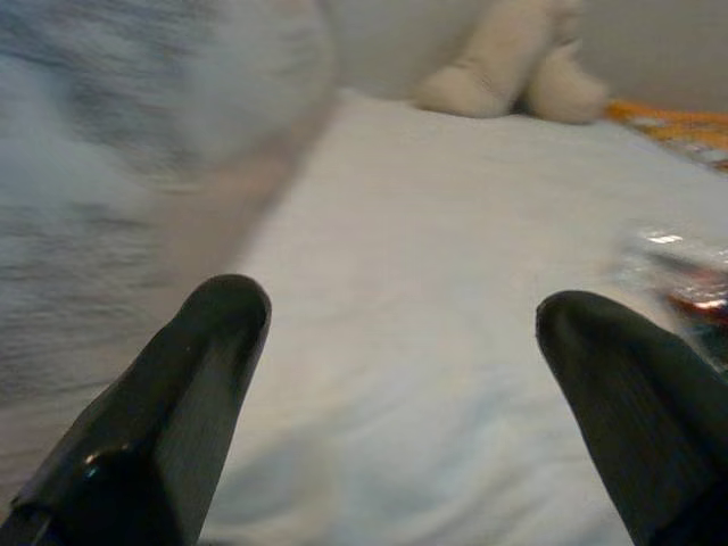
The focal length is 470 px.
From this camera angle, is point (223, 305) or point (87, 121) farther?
point (87, 121)

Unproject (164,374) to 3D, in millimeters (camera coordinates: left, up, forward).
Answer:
(28, -14, 65)

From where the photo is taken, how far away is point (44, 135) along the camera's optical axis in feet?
0.831

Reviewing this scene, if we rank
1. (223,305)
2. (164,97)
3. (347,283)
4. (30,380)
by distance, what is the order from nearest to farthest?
(223,305), (30,380), (164,97), (347,283)

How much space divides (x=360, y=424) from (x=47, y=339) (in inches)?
7.32

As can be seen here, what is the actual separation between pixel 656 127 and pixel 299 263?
1095 millimetres

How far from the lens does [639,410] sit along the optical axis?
7.0cm

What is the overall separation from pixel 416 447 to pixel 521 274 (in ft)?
0.821

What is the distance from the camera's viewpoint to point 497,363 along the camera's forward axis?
0.364 metres

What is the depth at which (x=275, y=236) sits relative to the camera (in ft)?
1.670

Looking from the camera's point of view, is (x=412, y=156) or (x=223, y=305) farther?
(x=412, y=156)

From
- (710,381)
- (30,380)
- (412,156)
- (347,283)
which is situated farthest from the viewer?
(412,156)

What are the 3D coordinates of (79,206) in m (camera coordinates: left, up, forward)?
(0.165, 0.040, 0.265)

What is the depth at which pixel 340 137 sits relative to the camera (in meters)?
0.884

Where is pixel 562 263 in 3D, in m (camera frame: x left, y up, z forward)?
(-0.218, 0.013, 0.516)

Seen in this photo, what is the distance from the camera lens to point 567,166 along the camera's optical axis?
860mm

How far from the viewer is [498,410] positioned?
13.00 inches

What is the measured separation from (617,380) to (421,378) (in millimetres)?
276

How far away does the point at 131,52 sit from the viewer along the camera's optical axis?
33.5cm

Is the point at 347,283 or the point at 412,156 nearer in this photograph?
the point at 347,283

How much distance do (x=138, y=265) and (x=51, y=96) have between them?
0.353 ft

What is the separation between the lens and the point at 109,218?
0.938 feet

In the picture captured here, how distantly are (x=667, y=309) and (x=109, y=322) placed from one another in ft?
1.540
